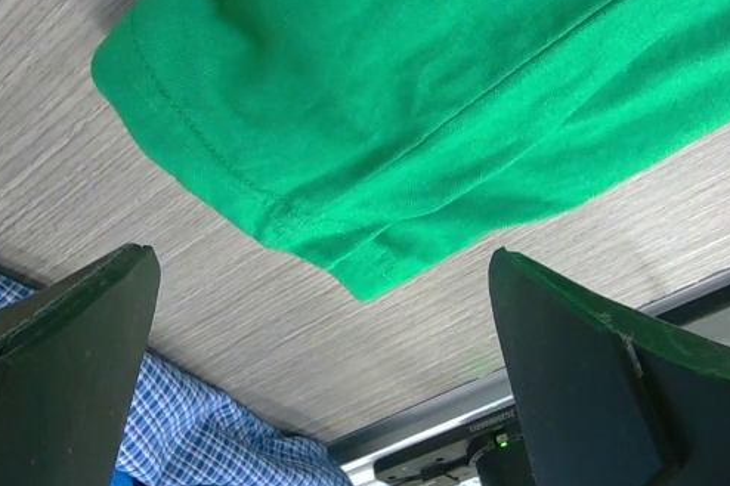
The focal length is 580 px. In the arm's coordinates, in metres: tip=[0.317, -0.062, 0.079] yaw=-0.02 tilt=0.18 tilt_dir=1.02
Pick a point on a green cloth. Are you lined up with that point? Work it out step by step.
Green cloth: at (447, 33)
Going straight down, the gripper lands at: (312, 166)
Gap right in the image: about 0.036 m
Gap up in the image: about 0.042 m
Image right, in the arm's axes = (cos(yaw), sin(yaw)) = (cos(-0.02), sin(-0.02)) = (1.000, -0.020)
Image up, in the arm's axes = (-sin(yaw), cos(yaw)) = (0.020, 1.000)
Move = gap right * image right + gap up * image up = 0.036 * (1.000, -0.020) + 0.042 * (0.020, 1.000) = (0.037, 0.041) m
New position = tip + move = (0.317, -0.062) + (0.037, 0.041) = (0.354, -0.021) m
Length of the move = sqrt(0.037^2 + 0.041^2) = 0.055 m
Lined up (within 0.02 m)? 0.055 >= 0.02, so no
